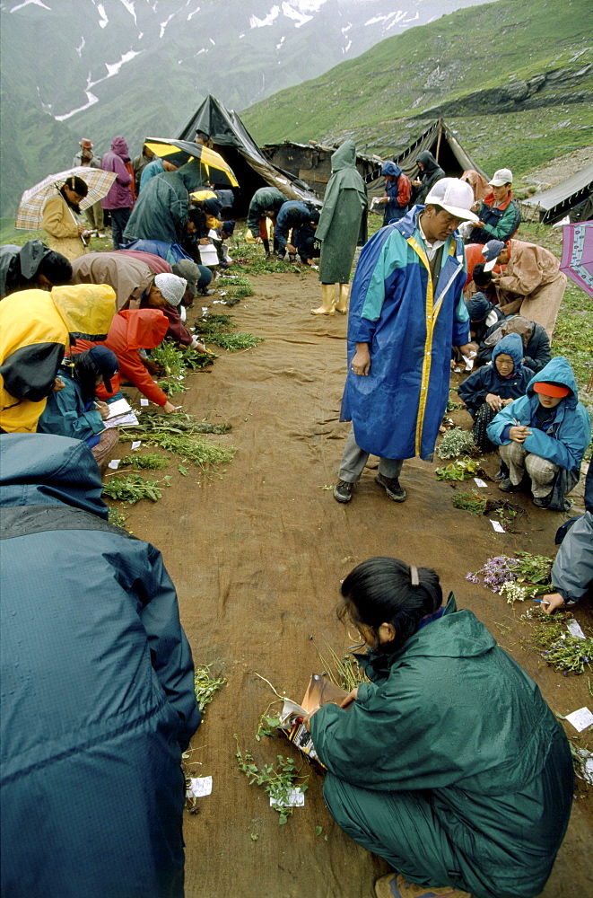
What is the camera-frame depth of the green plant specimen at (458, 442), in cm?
466.4
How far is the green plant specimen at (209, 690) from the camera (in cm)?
246.3
